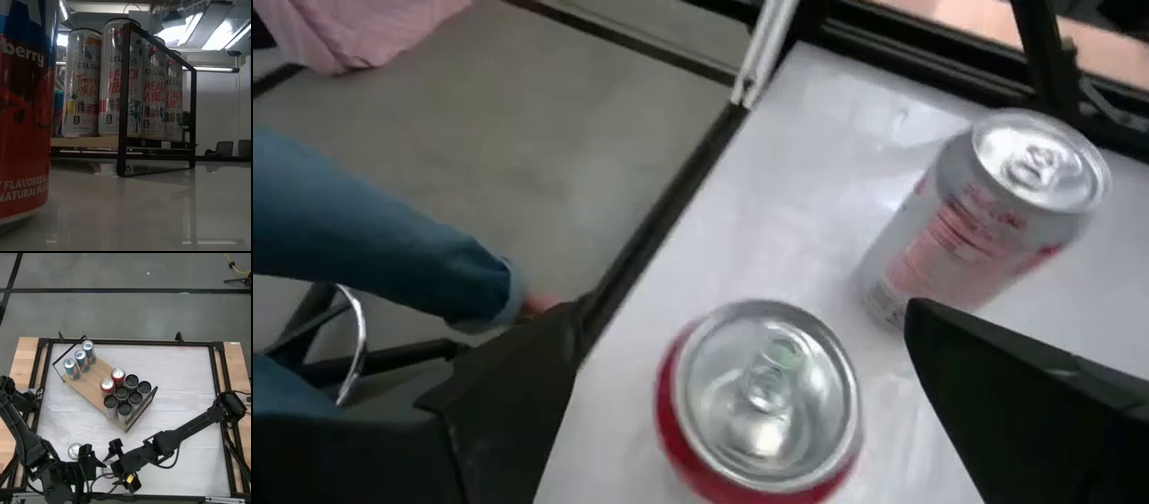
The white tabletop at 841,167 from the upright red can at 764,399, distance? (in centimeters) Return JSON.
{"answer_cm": 25.7}
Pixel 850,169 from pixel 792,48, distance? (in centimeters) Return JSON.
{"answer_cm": 14.9}
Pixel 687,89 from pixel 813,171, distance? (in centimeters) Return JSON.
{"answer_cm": 129.7}
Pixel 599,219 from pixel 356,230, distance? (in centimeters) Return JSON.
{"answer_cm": 69.9}
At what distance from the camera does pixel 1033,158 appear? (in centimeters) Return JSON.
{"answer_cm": 18.3}
